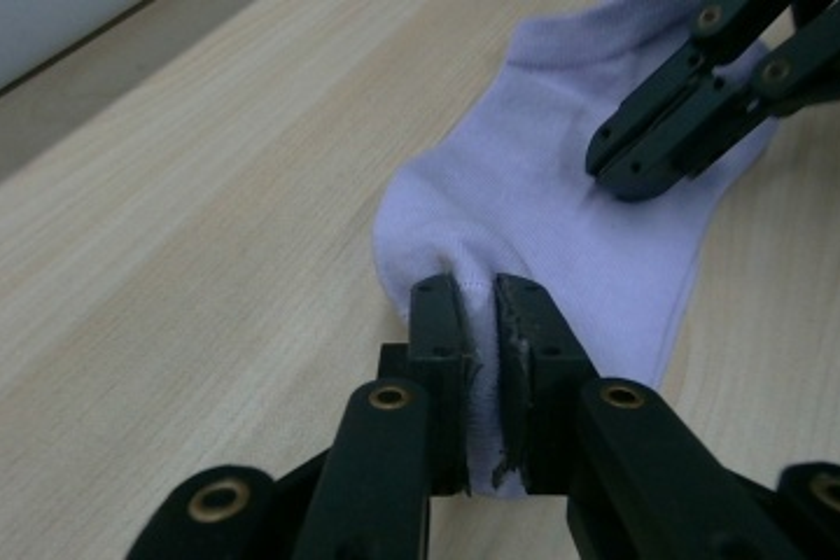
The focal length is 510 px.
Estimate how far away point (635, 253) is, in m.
0.140
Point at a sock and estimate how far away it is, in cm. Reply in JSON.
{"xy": [493, 206], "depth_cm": 14.7}
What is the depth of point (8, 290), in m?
0.131
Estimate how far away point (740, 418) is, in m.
0.130
